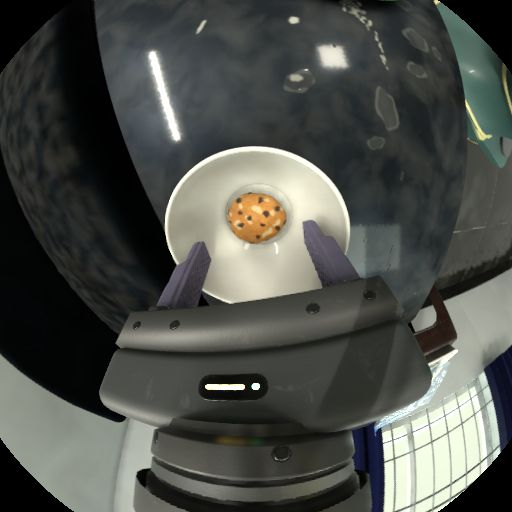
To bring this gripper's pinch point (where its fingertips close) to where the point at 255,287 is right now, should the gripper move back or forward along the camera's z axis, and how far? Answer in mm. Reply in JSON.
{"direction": "forward", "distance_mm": 51}

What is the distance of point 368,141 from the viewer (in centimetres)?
14.0

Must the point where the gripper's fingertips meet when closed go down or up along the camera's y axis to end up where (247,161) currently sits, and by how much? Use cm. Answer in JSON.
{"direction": "up", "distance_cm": 6.1}

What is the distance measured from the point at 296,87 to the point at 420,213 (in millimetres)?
210

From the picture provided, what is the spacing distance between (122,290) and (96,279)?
0.283 feet

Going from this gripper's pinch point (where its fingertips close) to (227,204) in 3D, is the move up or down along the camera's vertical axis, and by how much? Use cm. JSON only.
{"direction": "up", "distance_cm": 4.0}

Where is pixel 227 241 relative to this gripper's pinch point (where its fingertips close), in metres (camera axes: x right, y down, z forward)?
(-0.030, -0.004, 0.052)

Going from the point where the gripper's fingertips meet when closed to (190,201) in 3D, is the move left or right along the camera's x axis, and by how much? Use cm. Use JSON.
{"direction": "left", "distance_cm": 5.5}

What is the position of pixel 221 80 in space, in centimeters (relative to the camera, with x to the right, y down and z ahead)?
(-3.1, -15.8, 11.7)

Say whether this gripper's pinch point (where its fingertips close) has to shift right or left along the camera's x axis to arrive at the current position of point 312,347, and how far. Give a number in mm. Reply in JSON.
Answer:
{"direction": "right", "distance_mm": 17}

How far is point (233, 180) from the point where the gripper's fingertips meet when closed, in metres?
0.060

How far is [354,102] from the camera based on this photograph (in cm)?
11.9

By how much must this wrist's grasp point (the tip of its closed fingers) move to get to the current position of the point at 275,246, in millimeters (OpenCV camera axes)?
(23, 1, 56)

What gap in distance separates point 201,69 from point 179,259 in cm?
18.4

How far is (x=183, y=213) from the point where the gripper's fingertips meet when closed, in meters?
0.066

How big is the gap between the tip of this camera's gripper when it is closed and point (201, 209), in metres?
0.062

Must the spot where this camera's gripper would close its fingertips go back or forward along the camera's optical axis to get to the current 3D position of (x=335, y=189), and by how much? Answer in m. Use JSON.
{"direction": "back", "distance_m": 0.041}

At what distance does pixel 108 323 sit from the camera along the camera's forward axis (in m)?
0.522

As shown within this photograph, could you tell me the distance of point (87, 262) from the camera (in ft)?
1.059

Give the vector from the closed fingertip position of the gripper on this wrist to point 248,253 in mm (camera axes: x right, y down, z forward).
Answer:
(-7, 9, 60)
